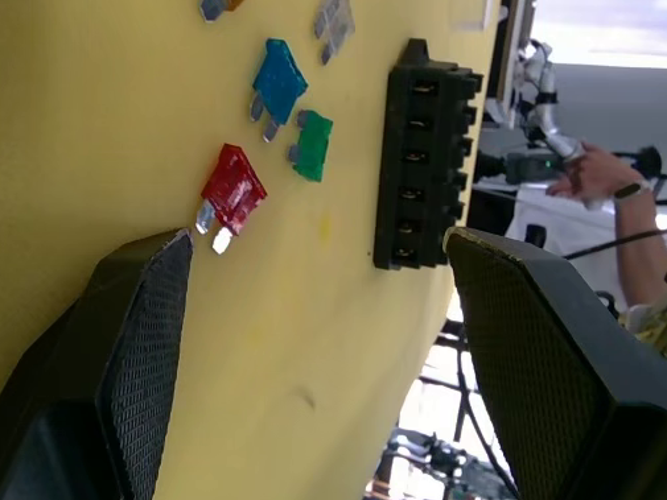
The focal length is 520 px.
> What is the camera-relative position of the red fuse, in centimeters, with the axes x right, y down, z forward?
[-0.7, -0.2, 11.7]
